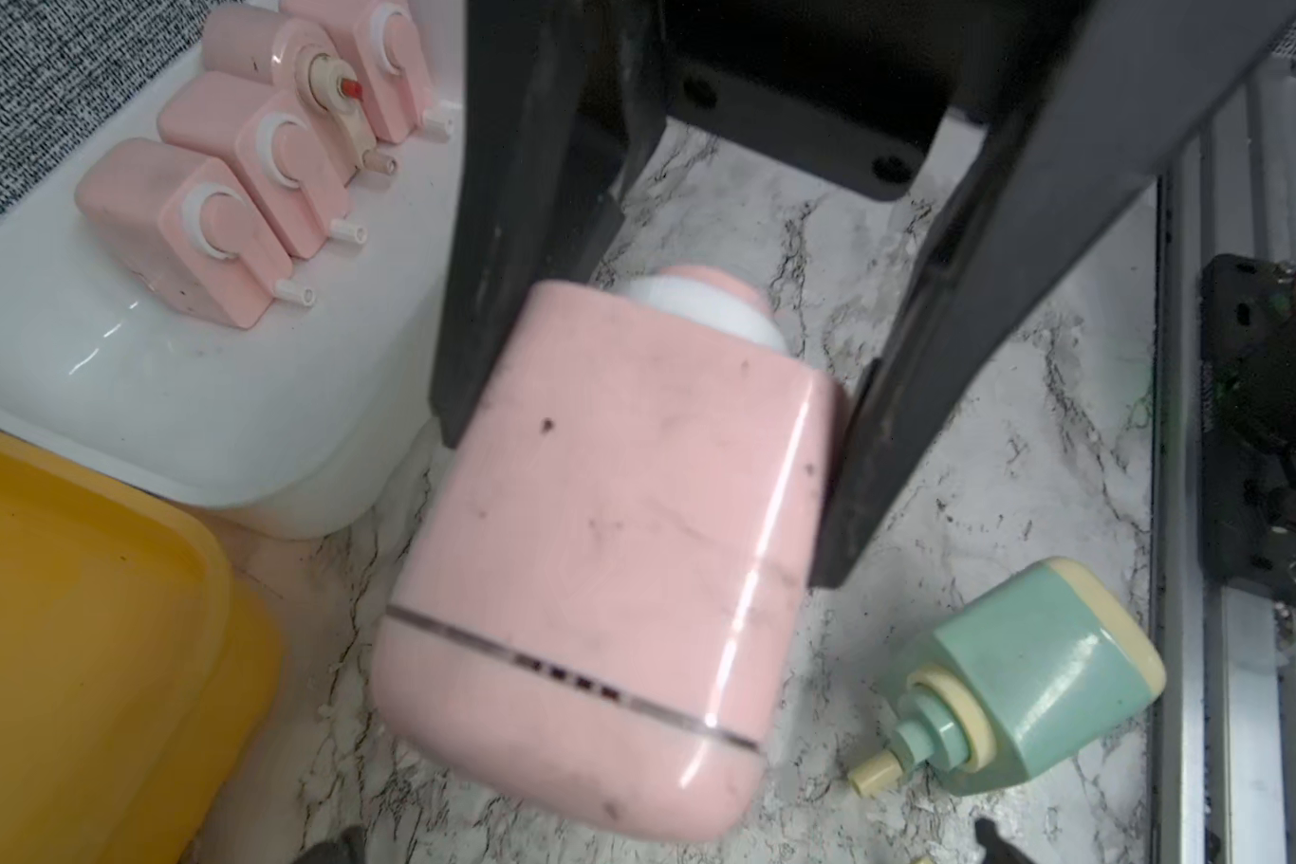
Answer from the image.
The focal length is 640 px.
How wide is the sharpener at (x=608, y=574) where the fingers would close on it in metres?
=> 0.052 metres
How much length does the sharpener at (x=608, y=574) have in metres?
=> 0.076 metres
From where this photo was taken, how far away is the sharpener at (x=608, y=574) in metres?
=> 0.081 metres
